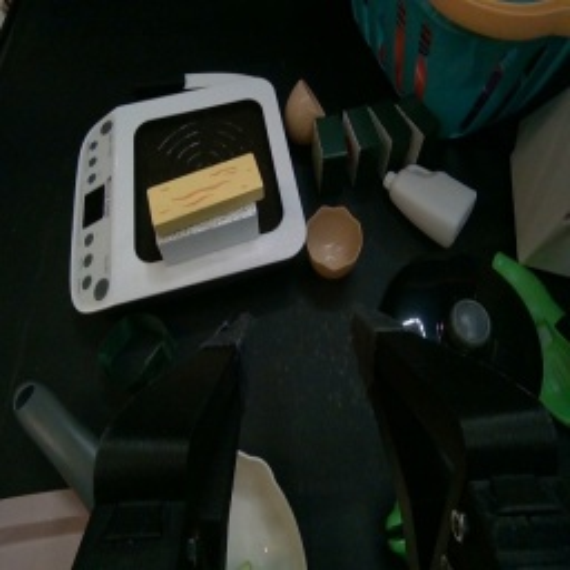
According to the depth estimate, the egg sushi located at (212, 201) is 232 mm from the camera.
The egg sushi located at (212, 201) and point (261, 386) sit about 102 mm from each other.
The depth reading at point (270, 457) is 231 mm.
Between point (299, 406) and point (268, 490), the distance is 50 mm.
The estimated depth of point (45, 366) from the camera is 251 mm.
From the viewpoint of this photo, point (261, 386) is 250 mm away.
